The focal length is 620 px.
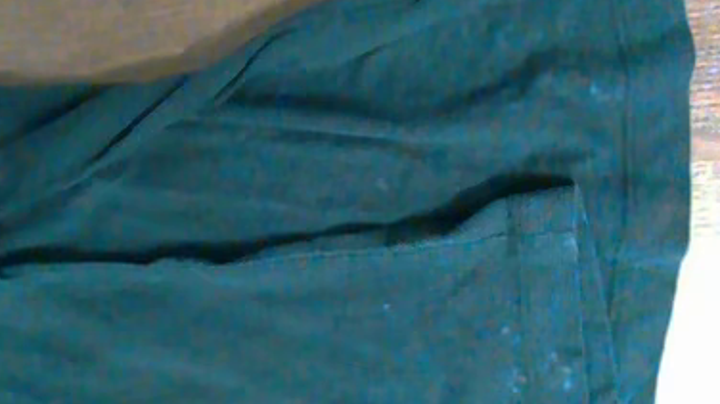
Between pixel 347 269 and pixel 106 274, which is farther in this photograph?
pixel 106 274

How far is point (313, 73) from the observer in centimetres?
28.2

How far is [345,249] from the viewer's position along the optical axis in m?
0.28

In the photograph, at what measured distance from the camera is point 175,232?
30.1cm

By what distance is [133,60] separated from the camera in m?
0.30

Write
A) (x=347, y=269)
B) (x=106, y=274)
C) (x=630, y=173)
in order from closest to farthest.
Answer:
(x=630, y=173) < (x=347, y=269) < (x=106, y=274)

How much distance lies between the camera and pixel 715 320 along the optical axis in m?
0.25

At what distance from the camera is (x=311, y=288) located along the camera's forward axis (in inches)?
11.31

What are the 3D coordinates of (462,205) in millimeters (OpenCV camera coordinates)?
(43, 2, 270)

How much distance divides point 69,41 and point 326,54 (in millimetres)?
139

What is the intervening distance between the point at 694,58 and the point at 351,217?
14.8 centimetres

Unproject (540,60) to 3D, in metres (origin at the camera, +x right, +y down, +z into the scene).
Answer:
(0.072, -0.057, 0.260)

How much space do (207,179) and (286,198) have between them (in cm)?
4.1

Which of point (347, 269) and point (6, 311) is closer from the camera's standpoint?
point (347, 269)

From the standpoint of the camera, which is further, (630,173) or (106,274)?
(106,274)

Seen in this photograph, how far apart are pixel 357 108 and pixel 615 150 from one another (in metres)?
0.11

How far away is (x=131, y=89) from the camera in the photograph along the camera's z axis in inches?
11.85

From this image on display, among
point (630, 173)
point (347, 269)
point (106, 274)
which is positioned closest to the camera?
point (630, 173)

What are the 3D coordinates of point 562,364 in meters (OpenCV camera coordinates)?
(0.084, 0.068, 0.266)

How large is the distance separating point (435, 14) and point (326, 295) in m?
0.13

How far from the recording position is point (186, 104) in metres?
0.29

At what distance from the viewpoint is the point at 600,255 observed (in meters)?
0.26

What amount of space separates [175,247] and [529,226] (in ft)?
0.54
